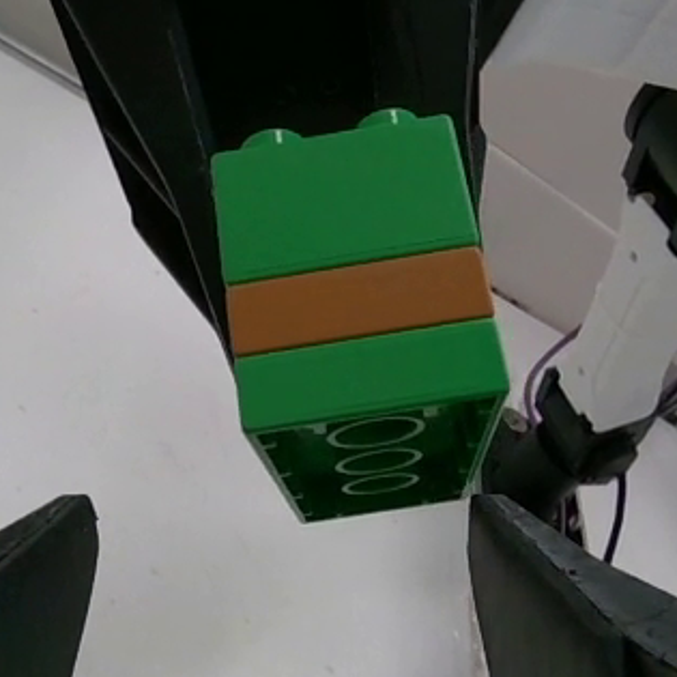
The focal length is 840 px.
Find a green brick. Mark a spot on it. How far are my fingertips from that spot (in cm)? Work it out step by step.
Where the fingertips would meet: at (276, 512), depth ≈ 14.9 cm
Green brick: at (377, 192), depth ≈ 10.3 cm
Forward = object depth - fingertip depth = 10.3 - 14.9 = -4.6 cm
Right of the fingertips ≈ 1.4 cm
Down from the fingertips ≈ -4.4 cm
Total distance = √(forward² + right² + down²) = √((-4.6)² + 1.4² + (-4.4)²) = 6.5 cm
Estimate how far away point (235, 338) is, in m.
0.100
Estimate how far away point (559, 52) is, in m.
0.298
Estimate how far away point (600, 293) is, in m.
0.546
